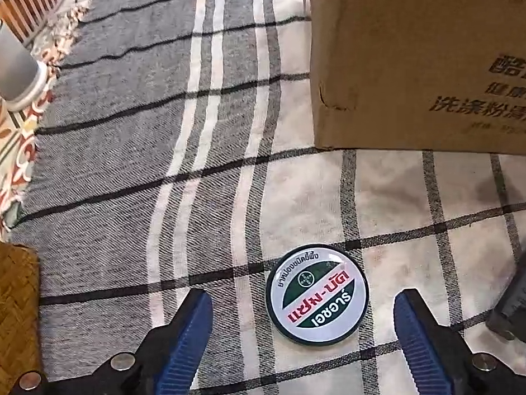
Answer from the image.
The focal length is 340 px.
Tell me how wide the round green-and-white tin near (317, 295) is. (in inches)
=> About 1.9 inches.
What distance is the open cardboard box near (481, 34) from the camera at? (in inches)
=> About 4.0 inches.
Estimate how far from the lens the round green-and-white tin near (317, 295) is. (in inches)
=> About 6.0 inches.
